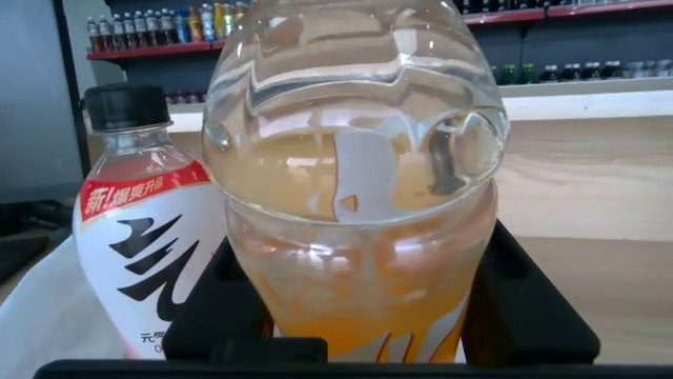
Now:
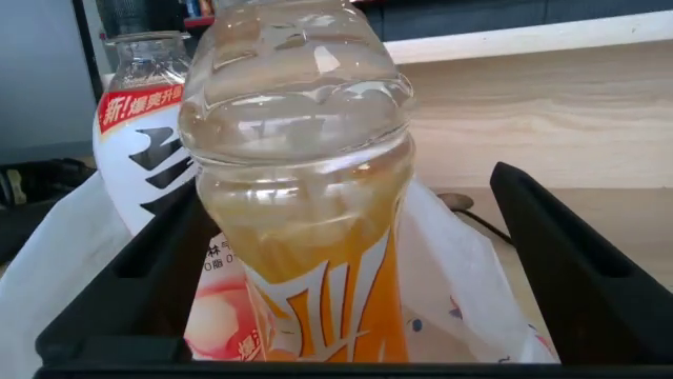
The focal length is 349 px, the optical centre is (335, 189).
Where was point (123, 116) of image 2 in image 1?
[105, 206]
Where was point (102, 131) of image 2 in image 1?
[84, 219]
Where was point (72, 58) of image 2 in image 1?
[57, 103]
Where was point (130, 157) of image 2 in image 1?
[111, 246]
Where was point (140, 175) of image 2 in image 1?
[119, 262]
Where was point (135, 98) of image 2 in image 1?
[118, 189]
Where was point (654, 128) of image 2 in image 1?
[613, 185]
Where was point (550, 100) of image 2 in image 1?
[519, 155]
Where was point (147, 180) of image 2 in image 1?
[126, 267]
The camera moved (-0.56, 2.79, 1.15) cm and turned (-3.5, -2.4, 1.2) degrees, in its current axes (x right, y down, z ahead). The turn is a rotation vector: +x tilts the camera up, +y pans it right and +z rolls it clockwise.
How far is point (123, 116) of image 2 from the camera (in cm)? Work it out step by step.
In image 1: (105, 206)
Lens distortion: small
With the camera's turn undone = (105, 206) rotated by (3.5, 2.4, -1.2) degrees = (126, 189)
Parallax in y = 189 − 116 = 73 px
Pixels from centre = 189 − 189 = 0 px
Depth = (focal length × move down − pixels from centre × move ahead) ÷ parallax = (349 × 2.79 − 0 × 1.15) ÷ 73 = (973.71 − 0) ÷ 73 = 973.71 ÷ 73 = 13.3 cm
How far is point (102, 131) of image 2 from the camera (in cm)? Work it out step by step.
In image 1: (84, 219)
Lens distortion: small
With the camera's turn undone = (84, 219) rotated by (3.5, 2.4, -1.2) degrees = (107, 202)
Parallax in y = 202 − 131 = 71 px
Pixels from centre = 202 − 189 = 13 px
Depth = (focal length × move down − pixels from centre × move ahead) ÷ parallax = (349 × 2.79 − 13 × 1.15) ÷ 71 = (973.71 − 14.95) ÷ 71 = 958.76 ÷ 71 = 13.5 cm
